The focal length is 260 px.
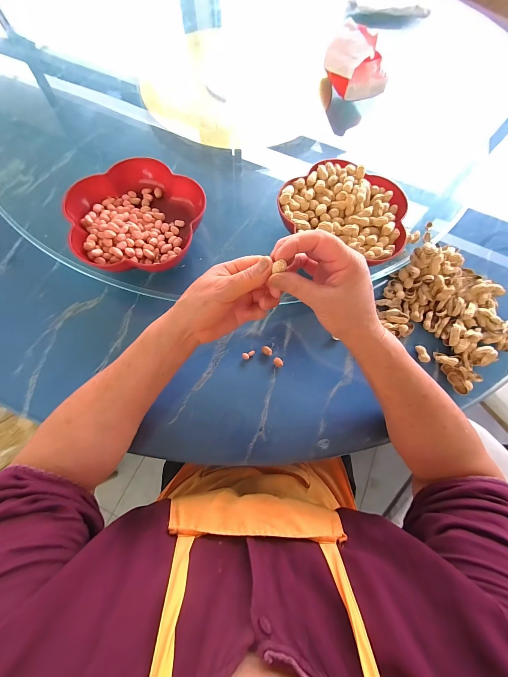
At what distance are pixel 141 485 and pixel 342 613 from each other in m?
1.025

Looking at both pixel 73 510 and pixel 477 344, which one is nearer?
pixel 73 510

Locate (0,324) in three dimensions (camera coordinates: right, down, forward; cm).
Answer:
(-34.6, -2.0, 36.1)

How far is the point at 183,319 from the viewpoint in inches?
10.61

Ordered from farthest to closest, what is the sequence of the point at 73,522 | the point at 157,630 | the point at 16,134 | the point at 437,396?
the point at 16,134 > the point at 437,396 > the point at 73,522 > the point at 157,630

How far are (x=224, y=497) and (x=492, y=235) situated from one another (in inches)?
23.55

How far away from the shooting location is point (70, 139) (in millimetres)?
471

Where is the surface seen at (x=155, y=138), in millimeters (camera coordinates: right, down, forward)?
(-171, -348, 461)

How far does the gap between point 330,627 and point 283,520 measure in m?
0.091

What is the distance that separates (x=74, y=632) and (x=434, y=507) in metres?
0.311

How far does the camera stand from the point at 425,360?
1.206ft

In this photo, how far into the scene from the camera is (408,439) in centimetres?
29.1

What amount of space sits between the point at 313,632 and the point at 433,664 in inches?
2.95

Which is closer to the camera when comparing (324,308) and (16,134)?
(324,308)

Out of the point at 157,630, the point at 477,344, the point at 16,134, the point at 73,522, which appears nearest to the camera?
the point at 157,630

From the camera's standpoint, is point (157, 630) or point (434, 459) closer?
point (157, 630)

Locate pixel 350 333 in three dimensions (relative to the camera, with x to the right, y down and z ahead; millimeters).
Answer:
(93, -4, 254)

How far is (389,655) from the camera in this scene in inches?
6.89

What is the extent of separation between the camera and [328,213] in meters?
0.375

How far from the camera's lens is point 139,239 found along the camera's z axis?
354mm

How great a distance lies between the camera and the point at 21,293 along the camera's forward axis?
1.245ft

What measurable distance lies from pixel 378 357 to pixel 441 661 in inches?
8.15

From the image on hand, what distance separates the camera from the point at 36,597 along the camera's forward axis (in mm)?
171
